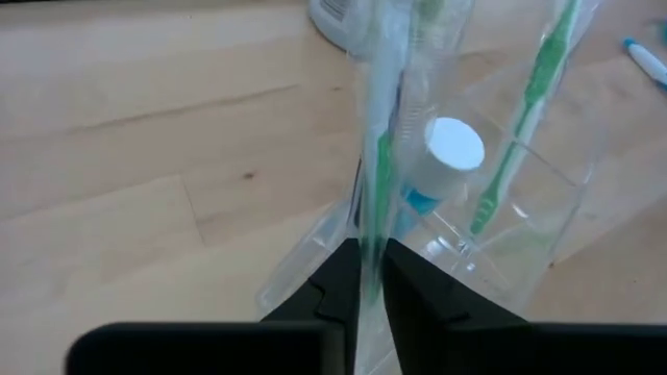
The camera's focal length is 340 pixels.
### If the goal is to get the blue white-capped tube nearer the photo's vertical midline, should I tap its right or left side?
right

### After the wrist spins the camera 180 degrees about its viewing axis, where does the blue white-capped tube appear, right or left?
left

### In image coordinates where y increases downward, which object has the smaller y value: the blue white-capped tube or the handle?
the blue white-capped tube

